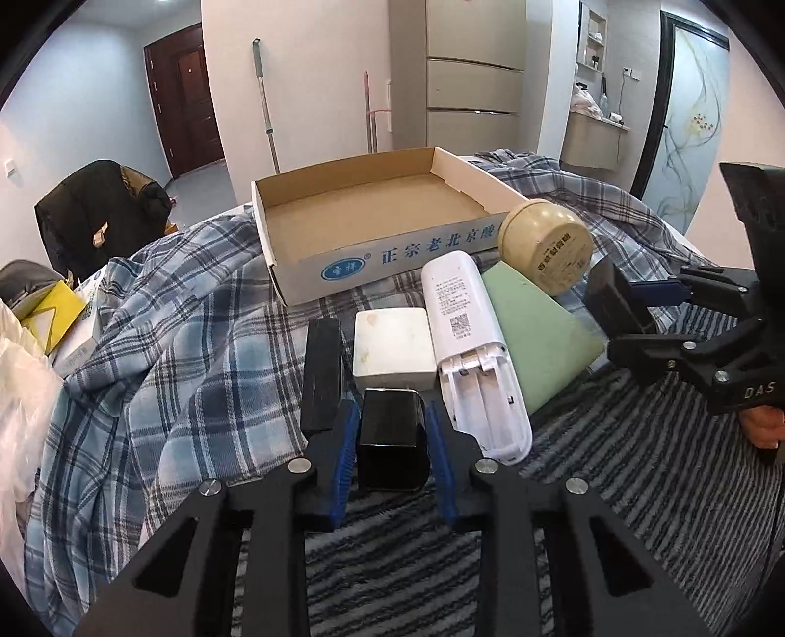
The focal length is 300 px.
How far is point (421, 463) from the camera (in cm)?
11.0
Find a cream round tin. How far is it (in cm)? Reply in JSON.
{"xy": [545, 248], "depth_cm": 18.4}
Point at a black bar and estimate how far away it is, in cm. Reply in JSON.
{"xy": [322, 373], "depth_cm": 14.6}
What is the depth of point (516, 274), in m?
0.186
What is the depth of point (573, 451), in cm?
11.4
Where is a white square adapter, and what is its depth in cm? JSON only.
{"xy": [393, 351], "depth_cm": 16.8}
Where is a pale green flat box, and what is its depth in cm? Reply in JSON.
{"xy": [540, 333], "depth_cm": 15.7}
